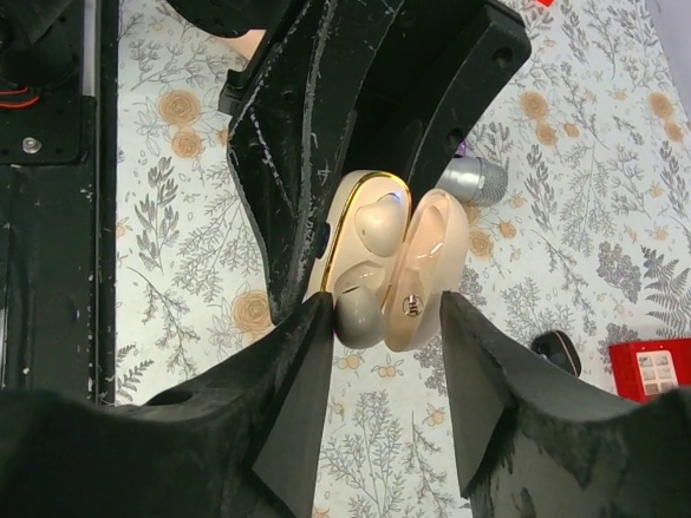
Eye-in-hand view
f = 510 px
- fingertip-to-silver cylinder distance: 39cm
